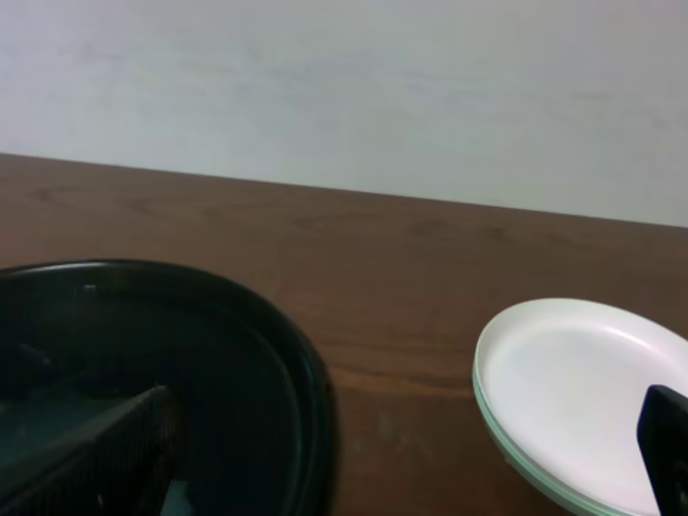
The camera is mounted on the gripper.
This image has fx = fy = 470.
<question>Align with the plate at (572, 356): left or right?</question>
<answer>right</answer>
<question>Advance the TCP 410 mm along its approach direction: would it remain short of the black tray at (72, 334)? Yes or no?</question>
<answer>no</answer>
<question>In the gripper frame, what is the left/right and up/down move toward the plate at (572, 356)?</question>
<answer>right: 0.128 m; down: 0.144 m</answer>
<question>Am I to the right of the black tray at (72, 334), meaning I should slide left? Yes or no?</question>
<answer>yes</answer>
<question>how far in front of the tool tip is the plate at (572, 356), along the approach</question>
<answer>0.218 m</answer>
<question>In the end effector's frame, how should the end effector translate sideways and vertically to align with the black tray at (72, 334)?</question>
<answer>left: 0.242 m; down: 0.121 m</answer>
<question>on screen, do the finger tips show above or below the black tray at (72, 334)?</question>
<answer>below</answer>
